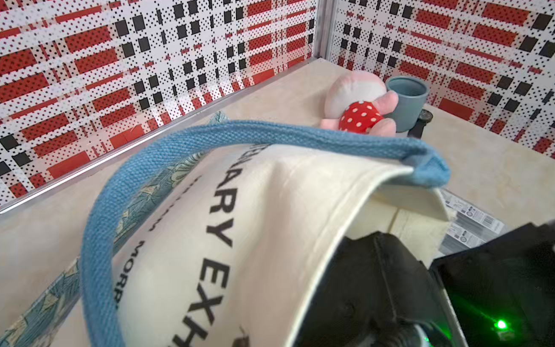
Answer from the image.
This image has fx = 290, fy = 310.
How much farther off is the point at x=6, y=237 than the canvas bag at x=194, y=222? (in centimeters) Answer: 26.8 cm
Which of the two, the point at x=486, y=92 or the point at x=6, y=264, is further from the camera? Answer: The point at x=486, y=92
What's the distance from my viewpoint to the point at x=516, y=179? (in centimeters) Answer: 51.4 cm
